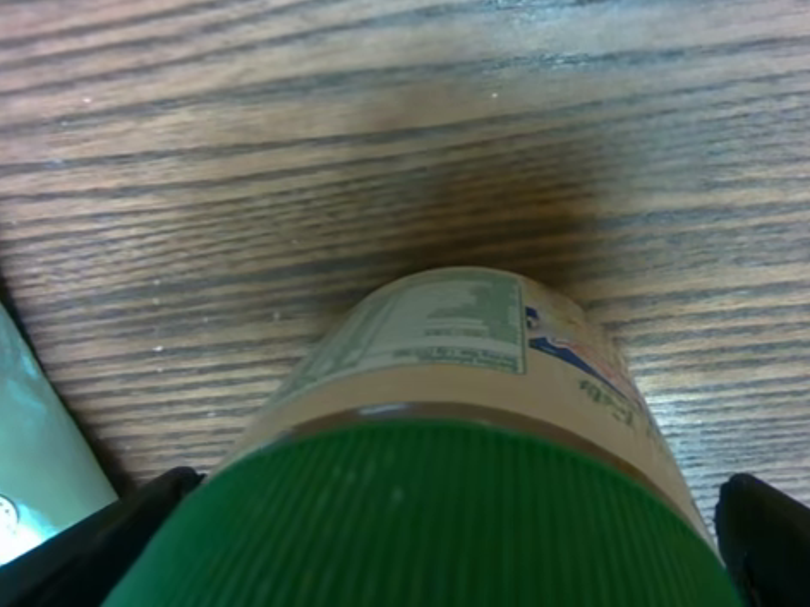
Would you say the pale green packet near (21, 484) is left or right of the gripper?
Left

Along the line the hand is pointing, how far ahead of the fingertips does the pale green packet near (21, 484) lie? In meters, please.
0.010 m

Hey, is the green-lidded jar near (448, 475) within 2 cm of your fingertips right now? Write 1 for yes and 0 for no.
0

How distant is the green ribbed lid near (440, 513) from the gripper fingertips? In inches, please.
1.8 in

